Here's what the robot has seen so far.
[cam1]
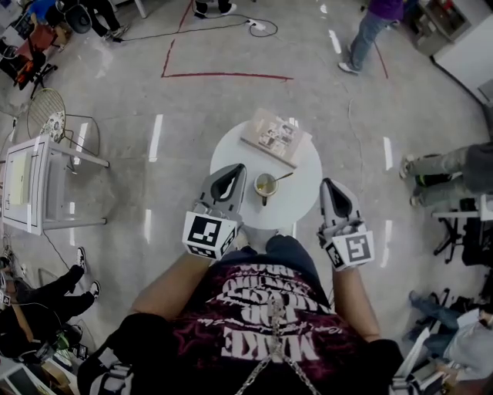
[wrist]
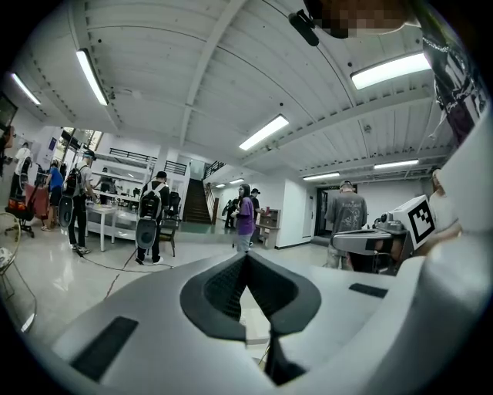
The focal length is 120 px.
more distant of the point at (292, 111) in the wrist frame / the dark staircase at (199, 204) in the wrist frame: The dark staircase at (199, 204) in the wrist frame.
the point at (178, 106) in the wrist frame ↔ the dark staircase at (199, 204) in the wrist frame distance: 4.21 meters.
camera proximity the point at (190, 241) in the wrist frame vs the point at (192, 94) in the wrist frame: The point at (192, 94) in the wrist frame.
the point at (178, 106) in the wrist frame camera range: 1.73 meters.
